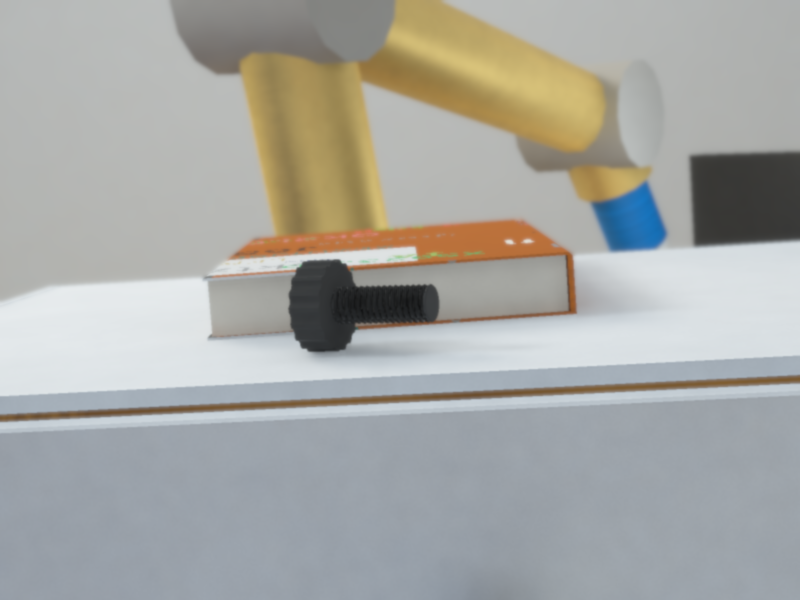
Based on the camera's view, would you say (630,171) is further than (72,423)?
Yes

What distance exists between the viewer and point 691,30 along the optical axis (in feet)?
13.235

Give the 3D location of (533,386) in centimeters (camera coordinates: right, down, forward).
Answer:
(3.6, 2.4, 38.7)

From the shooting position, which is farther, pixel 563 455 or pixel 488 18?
pixel 488 18

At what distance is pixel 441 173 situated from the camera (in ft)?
14.079

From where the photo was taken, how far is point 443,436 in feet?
1.245

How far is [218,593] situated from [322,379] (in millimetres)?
66

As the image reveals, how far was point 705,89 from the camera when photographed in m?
4.045

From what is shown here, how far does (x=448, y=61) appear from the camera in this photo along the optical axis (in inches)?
40.75

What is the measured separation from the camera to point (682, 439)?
372mm

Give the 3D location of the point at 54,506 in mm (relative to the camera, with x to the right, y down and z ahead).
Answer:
(-96, 57, 395)

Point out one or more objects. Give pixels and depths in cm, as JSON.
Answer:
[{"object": "book", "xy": [439, 256], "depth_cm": 50.4}]

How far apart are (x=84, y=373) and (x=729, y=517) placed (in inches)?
7.75

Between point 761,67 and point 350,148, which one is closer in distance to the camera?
point 350,148

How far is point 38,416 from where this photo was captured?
2.155 feet

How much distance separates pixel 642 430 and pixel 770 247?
1.042 feet

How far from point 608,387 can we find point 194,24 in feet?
1.256

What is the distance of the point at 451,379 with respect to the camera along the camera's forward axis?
0.390 metres
